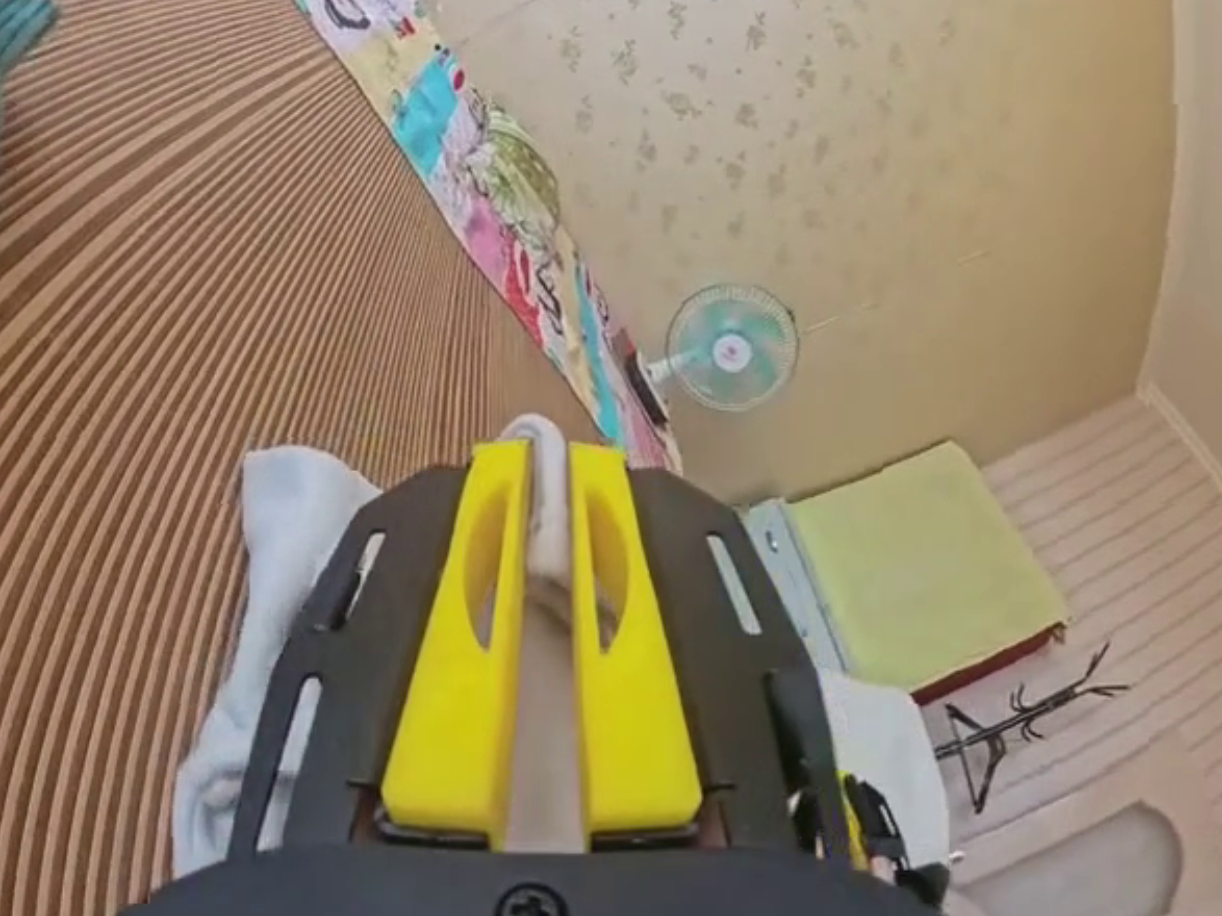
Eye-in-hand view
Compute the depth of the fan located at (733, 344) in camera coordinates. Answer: The camera is 1799 millimeters from the fan located at (733, 344).
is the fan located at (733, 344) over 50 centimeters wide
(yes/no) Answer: no
